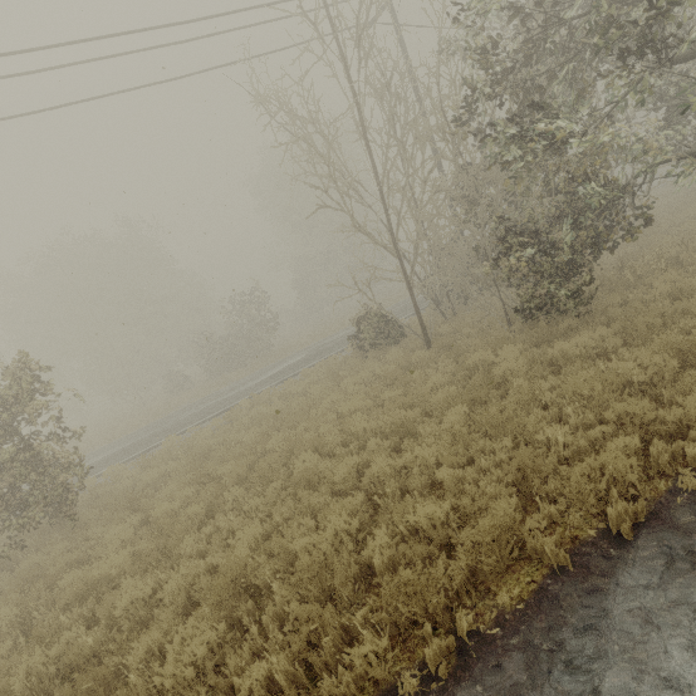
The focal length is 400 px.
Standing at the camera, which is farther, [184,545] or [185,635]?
[184,545]

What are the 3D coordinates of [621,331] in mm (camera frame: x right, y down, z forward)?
(5606, -339, 7963)

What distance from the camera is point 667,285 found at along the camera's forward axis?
875 centimetres

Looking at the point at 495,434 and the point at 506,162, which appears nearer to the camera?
the point at 495,434

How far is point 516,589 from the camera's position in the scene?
12.9ft

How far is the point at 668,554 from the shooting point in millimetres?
3659

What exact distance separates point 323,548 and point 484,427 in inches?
124

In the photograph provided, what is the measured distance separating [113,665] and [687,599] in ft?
21.5

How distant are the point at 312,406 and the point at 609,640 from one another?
30.9 ft

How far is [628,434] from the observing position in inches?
208

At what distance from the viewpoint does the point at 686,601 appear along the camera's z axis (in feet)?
10.7

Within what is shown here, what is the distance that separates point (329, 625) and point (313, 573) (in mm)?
707

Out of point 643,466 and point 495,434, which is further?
point 495,434

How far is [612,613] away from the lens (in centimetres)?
341

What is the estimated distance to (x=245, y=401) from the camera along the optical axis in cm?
1634

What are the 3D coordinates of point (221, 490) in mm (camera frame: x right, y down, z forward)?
(-2768, 3168, 8931)

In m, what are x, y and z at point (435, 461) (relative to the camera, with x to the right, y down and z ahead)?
(1.37, 1.78, 6.14)

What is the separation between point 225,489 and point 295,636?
5603mm

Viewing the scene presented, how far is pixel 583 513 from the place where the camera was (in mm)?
4369

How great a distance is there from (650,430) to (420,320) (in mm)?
8640

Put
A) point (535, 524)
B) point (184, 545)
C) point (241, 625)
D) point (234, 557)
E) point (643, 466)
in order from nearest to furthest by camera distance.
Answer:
1. point (535, 524)
2. point (643, 466)
3. point (241, 625)
4. point (234, 557)
5. point (184, 545)

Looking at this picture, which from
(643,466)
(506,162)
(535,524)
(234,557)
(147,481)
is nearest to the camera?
(535,524)
